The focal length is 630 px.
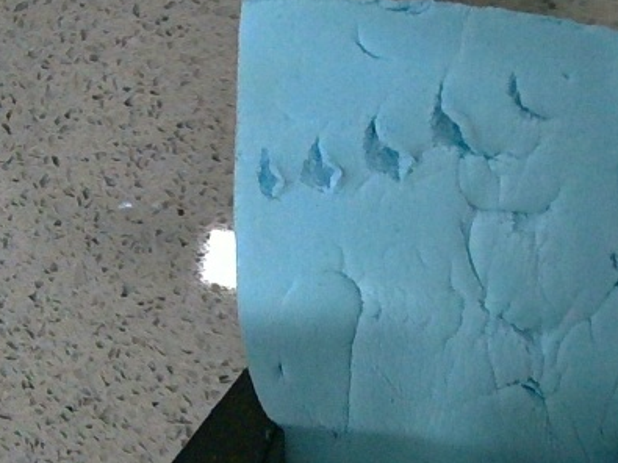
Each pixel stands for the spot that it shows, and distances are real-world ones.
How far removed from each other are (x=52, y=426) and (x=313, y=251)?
142 millimetres

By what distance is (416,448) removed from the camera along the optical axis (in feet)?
0.248

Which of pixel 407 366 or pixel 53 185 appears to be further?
pixel 53 185

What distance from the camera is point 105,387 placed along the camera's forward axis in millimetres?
178

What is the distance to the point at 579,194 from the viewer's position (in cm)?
6.5

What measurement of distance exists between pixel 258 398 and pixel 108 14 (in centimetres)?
12.3

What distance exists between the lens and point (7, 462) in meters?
0.187

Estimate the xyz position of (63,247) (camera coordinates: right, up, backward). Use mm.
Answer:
(-66, -4, -174)

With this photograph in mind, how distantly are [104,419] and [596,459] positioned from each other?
142 mm

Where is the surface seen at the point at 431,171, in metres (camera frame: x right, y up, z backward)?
(0.013, 0.007, -0.067)

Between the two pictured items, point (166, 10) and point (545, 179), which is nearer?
point (545, 179)

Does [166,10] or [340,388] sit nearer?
[340,388]

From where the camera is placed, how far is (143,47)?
0.162 m

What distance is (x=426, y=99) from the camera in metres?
0.065

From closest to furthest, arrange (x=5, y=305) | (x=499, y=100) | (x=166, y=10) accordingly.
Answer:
(x=499, y=100), (x=166, y=10), (x=5, y=305)

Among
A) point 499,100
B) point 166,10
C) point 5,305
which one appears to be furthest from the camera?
point 5,305

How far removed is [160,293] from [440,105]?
4.79 inches

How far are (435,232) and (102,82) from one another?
0.125m

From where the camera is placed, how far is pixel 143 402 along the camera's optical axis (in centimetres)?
17.7

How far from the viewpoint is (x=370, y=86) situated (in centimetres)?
6.6

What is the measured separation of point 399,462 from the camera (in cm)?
7.7

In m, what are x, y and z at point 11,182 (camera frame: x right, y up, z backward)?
(-0.080, 0.014, -0.175)
